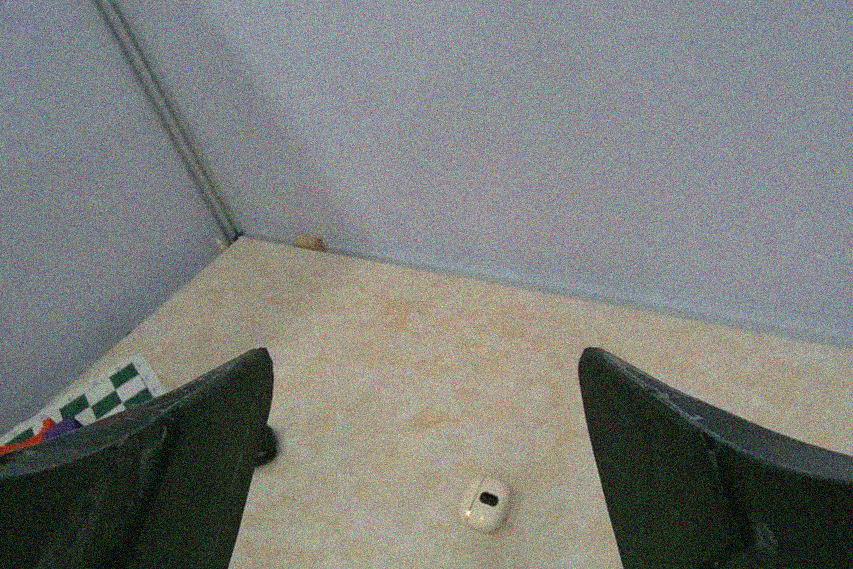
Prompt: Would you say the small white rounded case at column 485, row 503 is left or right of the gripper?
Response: right

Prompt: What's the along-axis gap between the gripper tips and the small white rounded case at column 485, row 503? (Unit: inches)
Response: 3.3 in

